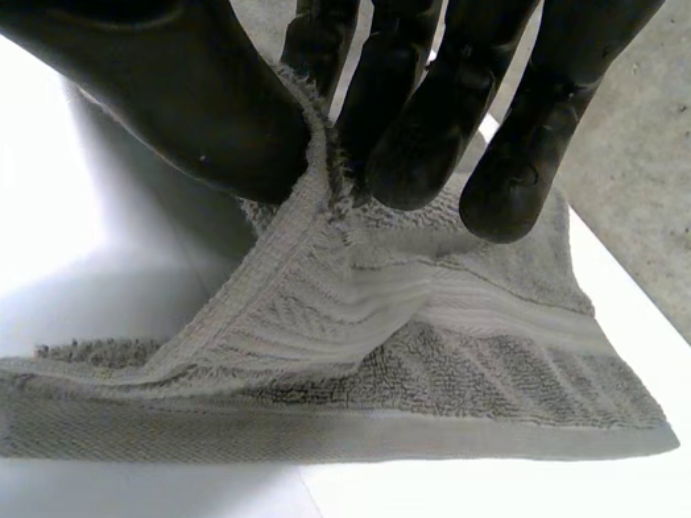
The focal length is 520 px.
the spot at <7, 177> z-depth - 17.3 cm
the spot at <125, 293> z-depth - 17.3 cm
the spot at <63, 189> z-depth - 18.2 cm
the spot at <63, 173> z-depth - 18.5 cm
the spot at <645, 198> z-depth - 57.6 cm
